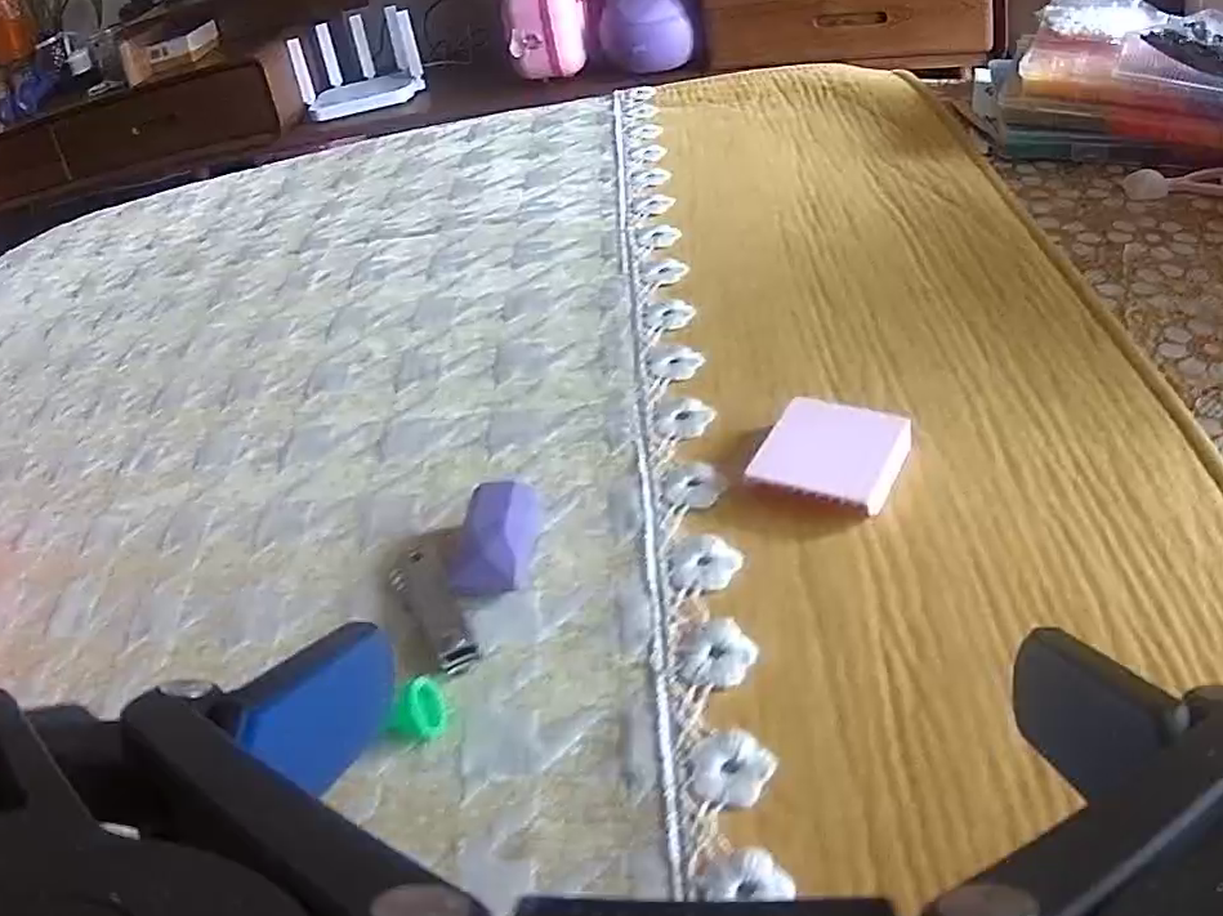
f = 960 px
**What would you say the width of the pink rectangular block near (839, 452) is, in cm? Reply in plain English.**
The real-world width of the pink rectangular block near (839, 452) is close to 4.3 cm.

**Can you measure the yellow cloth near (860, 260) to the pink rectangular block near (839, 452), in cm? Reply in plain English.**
The distance of the yellow cloth near (860, 260) from the pink rectangular block near (839, 452) is about 14.0 cm.

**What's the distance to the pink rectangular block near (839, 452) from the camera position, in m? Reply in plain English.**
The pink rectangular block near (839, 452) has a depth from the camera of 0.294 m.

